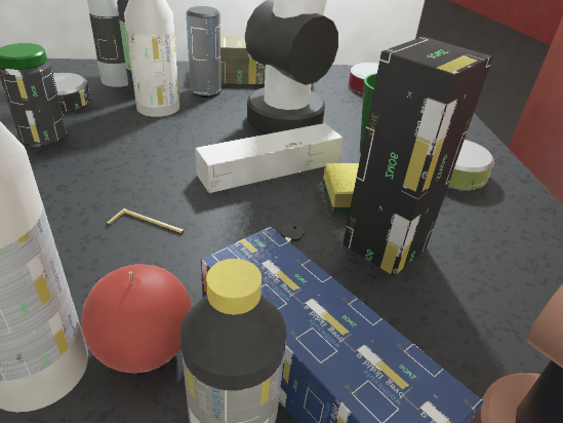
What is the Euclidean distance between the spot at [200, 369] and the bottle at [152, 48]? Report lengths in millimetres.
528
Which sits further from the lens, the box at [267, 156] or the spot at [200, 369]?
box at [267, 156]
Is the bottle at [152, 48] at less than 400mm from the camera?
no
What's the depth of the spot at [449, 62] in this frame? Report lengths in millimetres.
365
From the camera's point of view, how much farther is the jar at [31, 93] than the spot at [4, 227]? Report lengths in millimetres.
327
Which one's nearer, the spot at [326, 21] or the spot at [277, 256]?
spot at [277, 256]
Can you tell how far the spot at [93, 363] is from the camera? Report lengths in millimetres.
365
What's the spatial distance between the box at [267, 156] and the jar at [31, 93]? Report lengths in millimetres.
307
